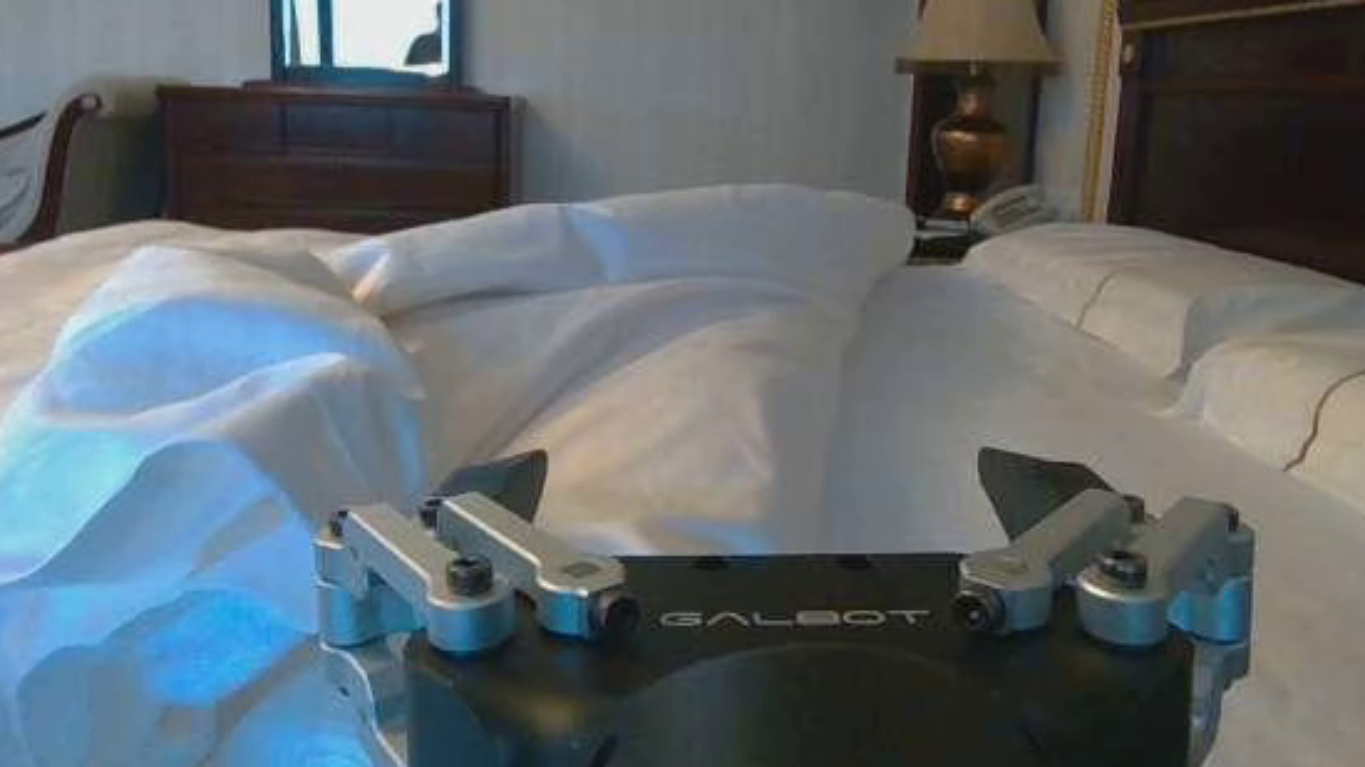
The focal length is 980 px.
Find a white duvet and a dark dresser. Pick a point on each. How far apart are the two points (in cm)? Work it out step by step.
White duvet: at (115, 611), depth ≈ 24.6 cm
Dark dresser: at (264, 157), depth ≈ 328.7 cm
Difference in the image plane ≈ 140.8 cm
Depth difference = 328.7 - 24.6 = 304.1 cm
Distance = sqrt(difference in the image plane^2 + depth difference^2) = sqrt(140.8^2 + 304.1^2) = 335.1 cm
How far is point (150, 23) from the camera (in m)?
3.632
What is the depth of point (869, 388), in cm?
120.6
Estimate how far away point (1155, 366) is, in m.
1.330
